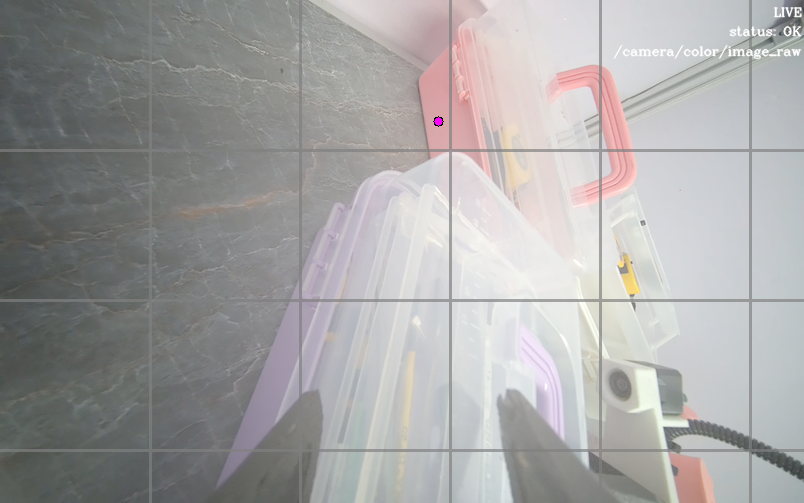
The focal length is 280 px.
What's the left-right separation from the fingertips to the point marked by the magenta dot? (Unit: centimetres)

3.6 cm to the right

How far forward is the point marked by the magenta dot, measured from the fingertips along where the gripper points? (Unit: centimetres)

Approx. 26.5 cm

